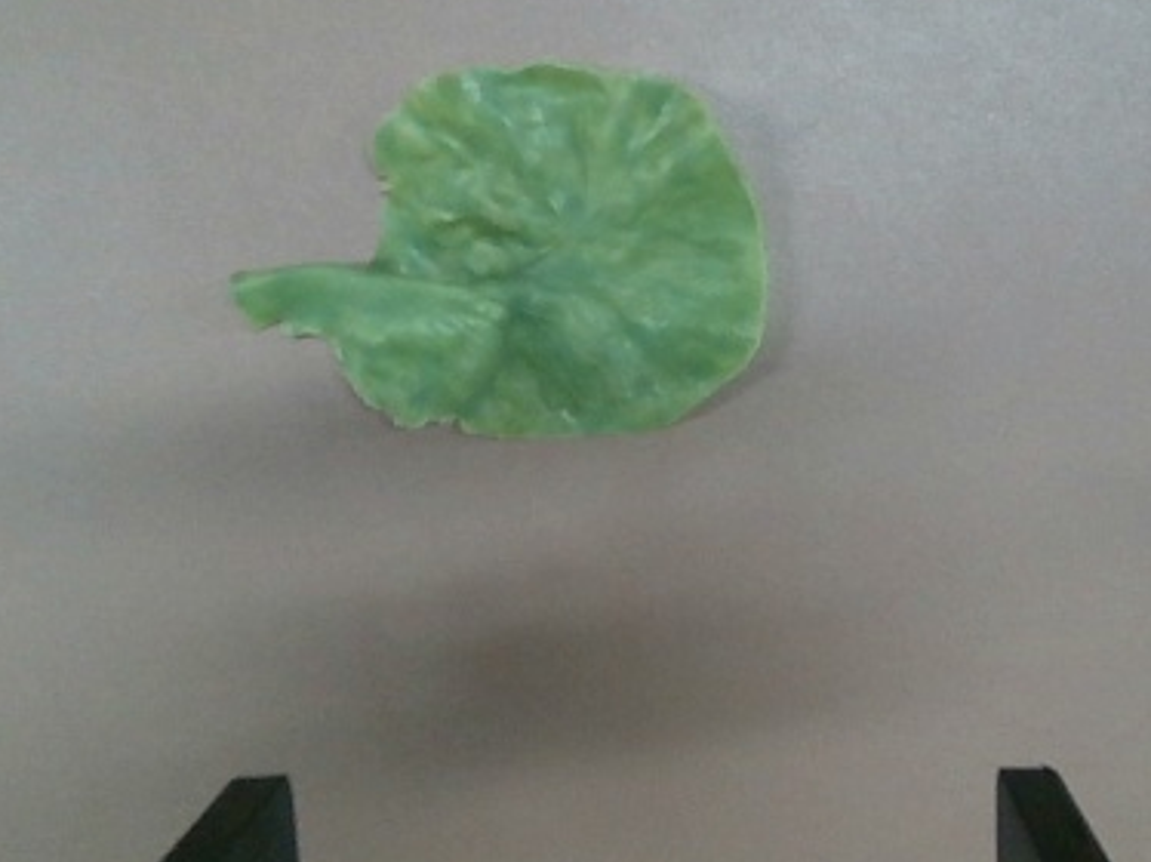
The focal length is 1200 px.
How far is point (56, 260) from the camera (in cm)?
33.1
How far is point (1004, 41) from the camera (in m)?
0.322
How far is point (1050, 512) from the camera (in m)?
0.338
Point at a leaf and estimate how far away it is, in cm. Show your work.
Location: (567, 278)
Opposite edges: (500, 72), (500, 435)
Span in the image = 435 - 72 = 363 px
Actual span ≈ 10.0 cm
Depth = focal length · actual span / span in the image = 1200 · 10.0 / 363 = 33.1 cm
